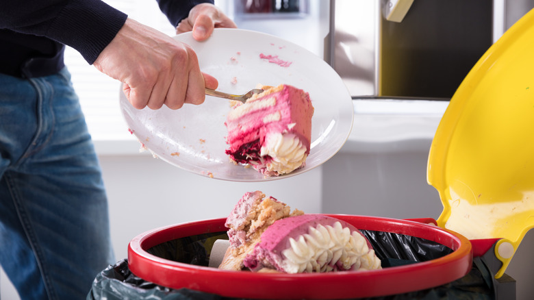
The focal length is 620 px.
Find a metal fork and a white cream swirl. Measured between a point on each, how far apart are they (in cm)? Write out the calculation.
Metal fork: pixel (233, 96), depth ≈ 72.2 cm
White cream swirl: pixel (328, 251), depth ≈ 59.2 cm
Offset in the image plane ≈ 18.8 cm
Depth offset = 72.2 - 59.2 = 13.0 cm
Distance = √(offset in the image plane² + depth offset²) = √(18.8² + 13.0²) = 22.9 cm
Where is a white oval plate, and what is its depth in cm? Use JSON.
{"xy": [241, 76], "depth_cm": 77.3}
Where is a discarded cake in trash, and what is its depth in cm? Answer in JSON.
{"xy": [291, 240], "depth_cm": 58.3}
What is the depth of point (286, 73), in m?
0.77
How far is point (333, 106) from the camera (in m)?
0.76
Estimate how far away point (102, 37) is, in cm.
63.6
